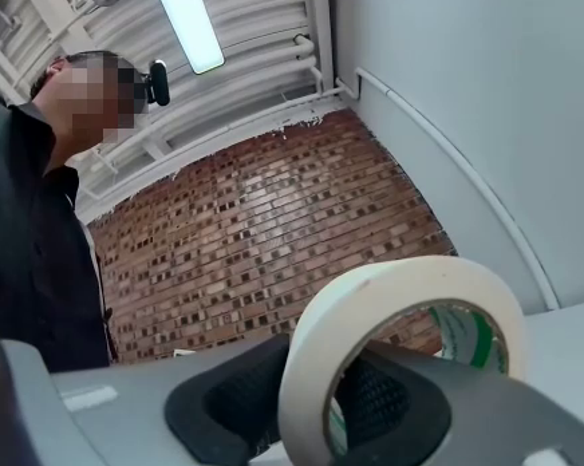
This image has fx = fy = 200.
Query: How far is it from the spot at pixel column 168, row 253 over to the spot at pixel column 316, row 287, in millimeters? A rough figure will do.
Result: about 970mm
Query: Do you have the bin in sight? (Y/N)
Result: N
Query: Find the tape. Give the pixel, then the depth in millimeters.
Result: column 340, row 340, 68mm
